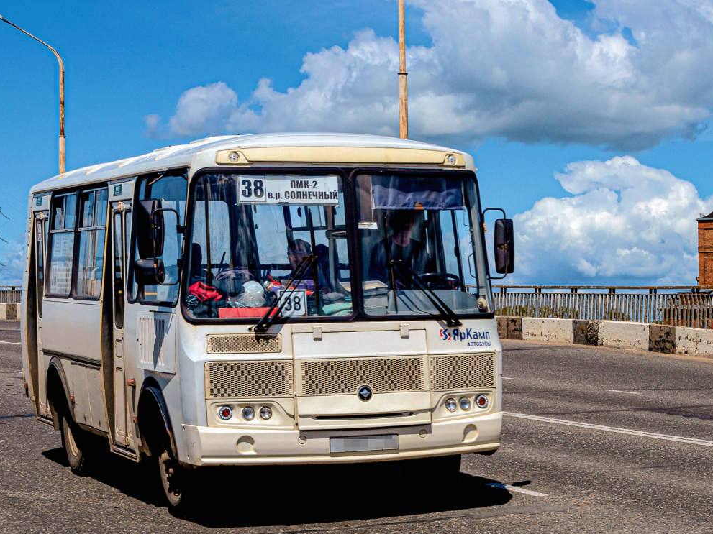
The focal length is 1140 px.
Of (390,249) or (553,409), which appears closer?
(390,249)

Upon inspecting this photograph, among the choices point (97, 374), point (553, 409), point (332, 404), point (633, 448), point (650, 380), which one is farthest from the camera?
point (650, 380)

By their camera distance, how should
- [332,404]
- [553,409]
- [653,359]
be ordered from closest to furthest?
[332,404], [553,409], [653,359]

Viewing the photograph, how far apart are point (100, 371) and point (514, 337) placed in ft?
64.6

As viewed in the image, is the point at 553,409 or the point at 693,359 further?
the point at 693,359

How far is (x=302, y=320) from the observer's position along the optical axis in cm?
699

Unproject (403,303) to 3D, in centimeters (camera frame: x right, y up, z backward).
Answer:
(30, -23, -730)

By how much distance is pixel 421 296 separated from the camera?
738cm

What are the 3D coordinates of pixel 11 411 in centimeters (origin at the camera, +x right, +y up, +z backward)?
(-412, -173, -1339)

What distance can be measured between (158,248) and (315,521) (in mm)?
2006

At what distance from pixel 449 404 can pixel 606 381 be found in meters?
10.4

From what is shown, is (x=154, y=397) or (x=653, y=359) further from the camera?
(x=653, y=359)

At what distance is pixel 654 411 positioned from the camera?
13.3m

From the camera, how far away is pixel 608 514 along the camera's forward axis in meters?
7.29

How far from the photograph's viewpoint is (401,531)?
6877mm

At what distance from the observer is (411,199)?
24.7 feet

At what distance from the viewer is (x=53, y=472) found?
9.25 meters

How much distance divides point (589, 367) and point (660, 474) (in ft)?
35.5

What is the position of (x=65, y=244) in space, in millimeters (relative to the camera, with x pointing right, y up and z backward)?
(-2431, 192, -9379)

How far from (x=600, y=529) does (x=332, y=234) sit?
2413mm

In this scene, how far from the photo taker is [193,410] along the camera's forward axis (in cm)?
684

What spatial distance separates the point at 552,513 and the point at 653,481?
1.54 m

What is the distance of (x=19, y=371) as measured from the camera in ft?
60.6
